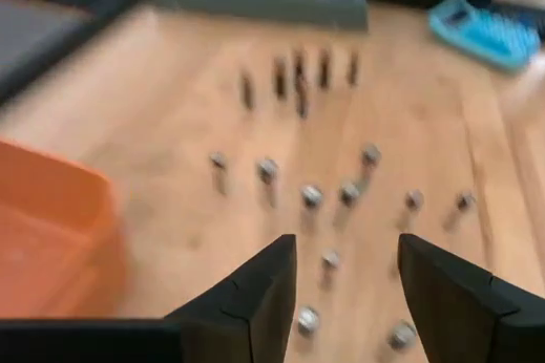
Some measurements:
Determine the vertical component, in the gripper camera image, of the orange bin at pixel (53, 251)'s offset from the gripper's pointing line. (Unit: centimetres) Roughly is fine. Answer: down by 7
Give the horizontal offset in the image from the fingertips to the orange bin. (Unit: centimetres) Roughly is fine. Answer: left by 21
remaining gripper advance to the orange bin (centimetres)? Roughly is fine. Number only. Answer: 12
